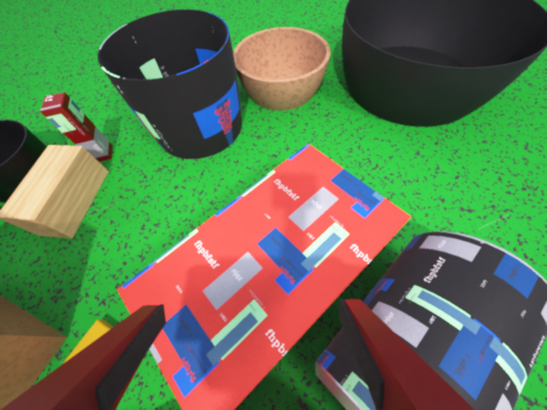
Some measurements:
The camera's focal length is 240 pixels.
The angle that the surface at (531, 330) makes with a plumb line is 58 deg.
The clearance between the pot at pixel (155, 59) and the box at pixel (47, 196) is 0.056 metres.
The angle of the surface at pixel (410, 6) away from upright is 9 deg.
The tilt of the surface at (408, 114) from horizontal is 72 deg.
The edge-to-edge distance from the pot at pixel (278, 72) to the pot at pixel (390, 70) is 0.013 metres.
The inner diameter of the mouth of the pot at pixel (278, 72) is 0.101 metres.
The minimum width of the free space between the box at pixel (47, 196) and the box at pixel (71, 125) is 0.010 metres.
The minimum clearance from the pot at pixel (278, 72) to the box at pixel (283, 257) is 0.089 metres.
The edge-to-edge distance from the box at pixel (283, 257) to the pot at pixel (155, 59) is 0.084 metres.
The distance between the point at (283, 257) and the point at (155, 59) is 0.250 metres.
